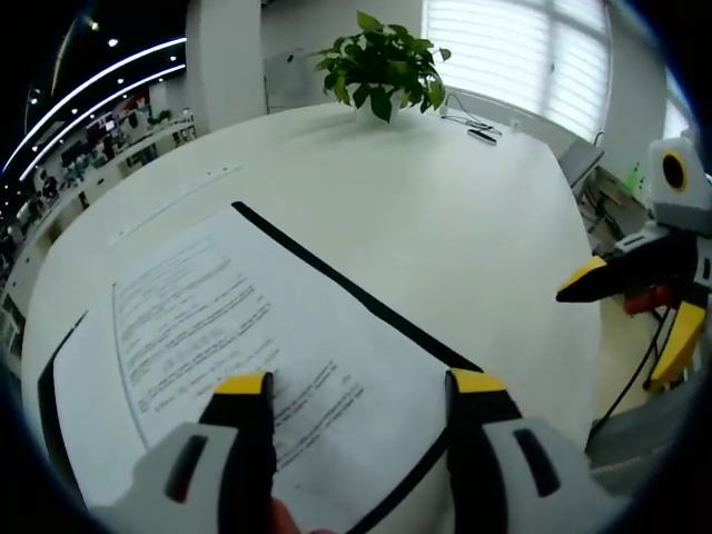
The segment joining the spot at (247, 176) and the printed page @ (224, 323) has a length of 28 centimetres.
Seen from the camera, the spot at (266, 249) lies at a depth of 19 centimetres.
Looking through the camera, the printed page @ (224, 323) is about 14 centimetres away.
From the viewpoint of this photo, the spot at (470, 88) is 144 centimetres away.
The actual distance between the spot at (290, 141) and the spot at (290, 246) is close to 38 centimetres.
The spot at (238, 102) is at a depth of 191 centimetres.
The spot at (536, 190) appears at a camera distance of 35 centimetres.
